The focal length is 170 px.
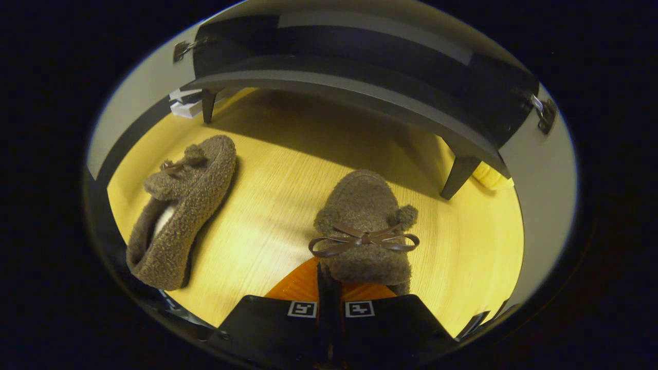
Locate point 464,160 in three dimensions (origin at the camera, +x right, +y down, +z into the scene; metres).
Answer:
(0.179, -0.042, 0.160)

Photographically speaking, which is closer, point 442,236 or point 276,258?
point 276,258

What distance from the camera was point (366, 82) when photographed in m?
0.141

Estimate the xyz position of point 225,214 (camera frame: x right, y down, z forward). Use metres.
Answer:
(-0.120, 0.034, 0.159)

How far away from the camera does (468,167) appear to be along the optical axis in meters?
0.159

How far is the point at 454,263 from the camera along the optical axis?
0.159m

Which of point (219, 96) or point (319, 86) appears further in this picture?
point (219, 96)

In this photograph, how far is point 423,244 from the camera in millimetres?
173

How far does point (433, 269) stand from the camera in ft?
0.507

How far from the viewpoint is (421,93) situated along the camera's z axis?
15.9 centimetres

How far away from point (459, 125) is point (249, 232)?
270 mm

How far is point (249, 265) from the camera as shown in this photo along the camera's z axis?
13.5cm

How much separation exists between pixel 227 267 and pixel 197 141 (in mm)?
248

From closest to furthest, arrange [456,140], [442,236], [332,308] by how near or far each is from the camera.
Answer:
1. [332,308]
2. [456,140]
3. [442,236]

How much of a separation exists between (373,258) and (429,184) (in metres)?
0.192

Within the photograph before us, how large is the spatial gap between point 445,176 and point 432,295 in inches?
9.11

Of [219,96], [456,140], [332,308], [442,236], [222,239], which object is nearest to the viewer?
[332,308]

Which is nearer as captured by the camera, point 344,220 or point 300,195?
point 344,220

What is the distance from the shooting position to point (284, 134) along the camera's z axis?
0.795 ft

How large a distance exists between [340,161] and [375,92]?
12.0 cm

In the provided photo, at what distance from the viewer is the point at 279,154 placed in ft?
0.715

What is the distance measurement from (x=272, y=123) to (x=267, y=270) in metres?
0.255

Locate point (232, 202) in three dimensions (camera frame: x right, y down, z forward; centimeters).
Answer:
(-11.6, 1.9, 16.9)
